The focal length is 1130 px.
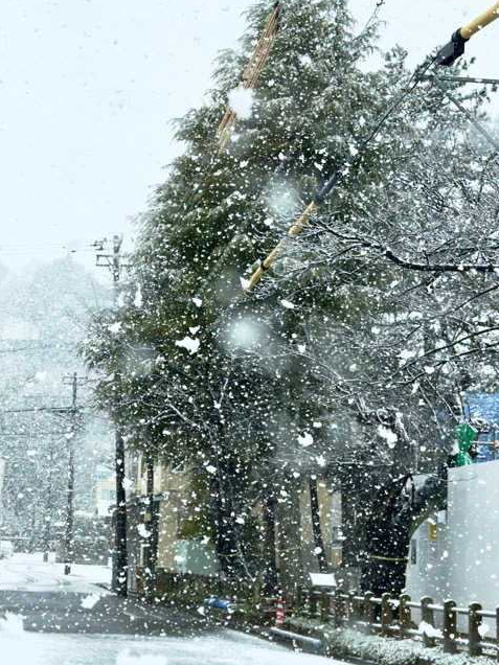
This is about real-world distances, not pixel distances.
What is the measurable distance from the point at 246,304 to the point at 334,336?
456cm

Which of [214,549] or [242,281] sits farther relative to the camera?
[214,549]

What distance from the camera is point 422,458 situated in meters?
26.8

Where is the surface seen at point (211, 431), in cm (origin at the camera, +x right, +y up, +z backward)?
(-107, -280, -3189)

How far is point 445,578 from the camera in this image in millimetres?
25750

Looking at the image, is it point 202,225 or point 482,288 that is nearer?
point 482,288

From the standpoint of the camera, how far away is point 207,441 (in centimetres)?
3265

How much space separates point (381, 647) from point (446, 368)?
682 cm

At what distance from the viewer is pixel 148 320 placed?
32.6 meters

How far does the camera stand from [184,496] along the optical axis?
46.0 metres

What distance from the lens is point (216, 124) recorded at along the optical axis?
3279 centimetres

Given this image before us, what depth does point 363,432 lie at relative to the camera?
86.0 feet

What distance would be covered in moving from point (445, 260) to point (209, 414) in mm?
16620

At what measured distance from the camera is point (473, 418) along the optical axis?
1006 inches

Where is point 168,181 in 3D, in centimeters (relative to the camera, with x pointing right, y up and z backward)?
(-241, 452, -3359)

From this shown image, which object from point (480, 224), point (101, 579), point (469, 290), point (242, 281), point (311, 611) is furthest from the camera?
point (101, 579)

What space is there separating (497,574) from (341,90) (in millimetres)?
14041

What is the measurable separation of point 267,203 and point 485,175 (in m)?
11.7

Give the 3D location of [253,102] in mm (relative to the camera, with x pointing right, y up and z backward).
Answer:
(113, 6369, -31287)

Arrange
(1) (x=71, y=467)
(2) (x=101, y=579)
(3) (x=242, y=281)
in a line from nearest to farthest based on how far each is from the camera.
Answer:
1. (3) (x=242, y=281)
2. (2) (x=101, y=579)
3. (1) (x=71, y=467)

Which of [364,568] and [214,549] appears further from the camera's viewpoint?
[214,549]

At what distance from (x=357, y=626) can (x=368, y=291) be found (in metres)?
10.3

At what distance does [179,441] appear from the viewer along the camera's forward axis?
112 ft
